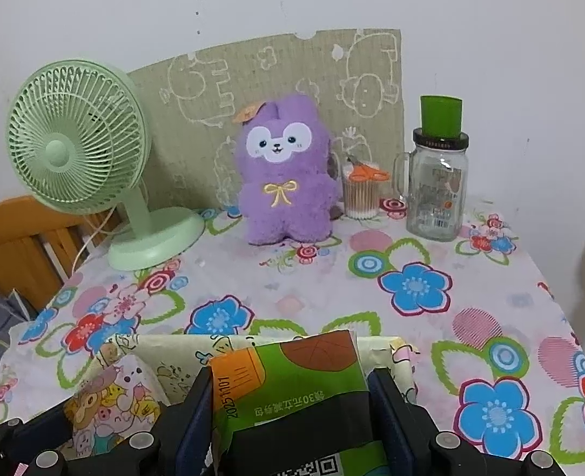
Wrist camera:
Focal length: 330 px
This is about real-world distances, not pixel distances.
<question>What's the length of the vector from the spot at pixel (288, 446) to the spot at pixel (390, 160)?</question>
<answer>It comes to 0.502 m.</answer>
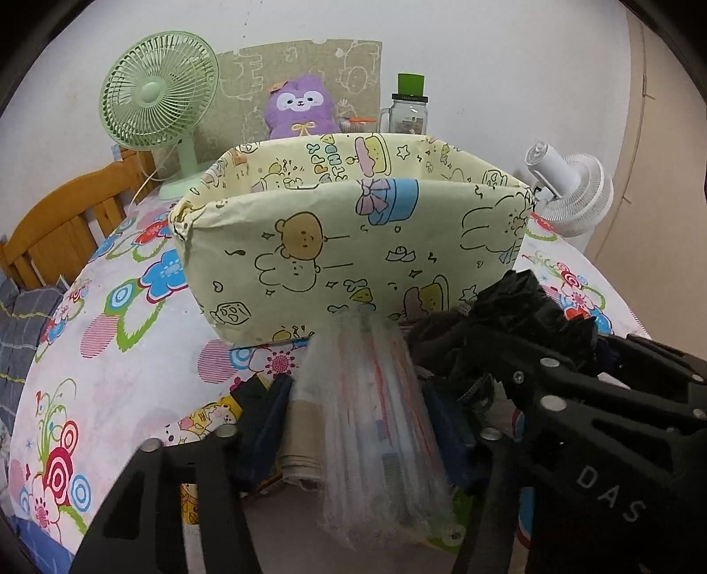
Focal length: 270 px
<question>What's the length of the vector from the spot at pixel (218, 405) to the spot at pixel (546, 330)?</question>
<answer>It comes to 0.154 m.</answer>
